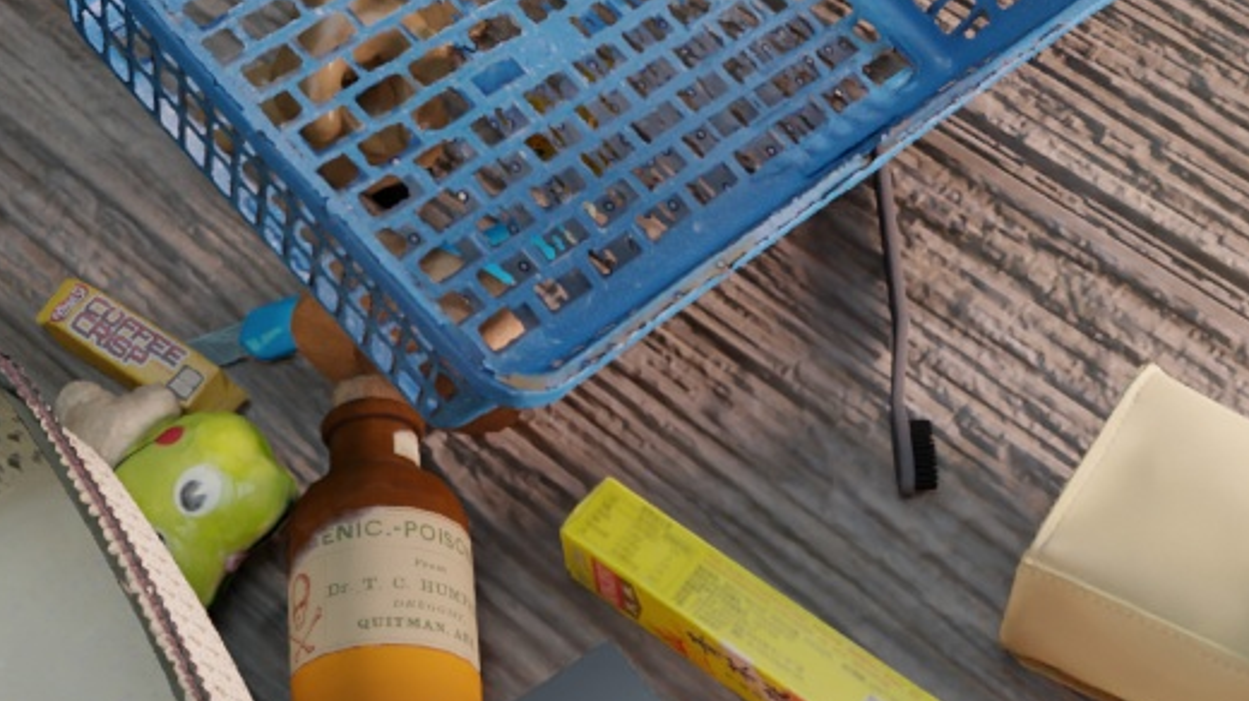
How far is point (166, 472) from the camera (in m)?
0.824
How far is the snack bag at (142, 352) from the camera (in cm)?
88.7
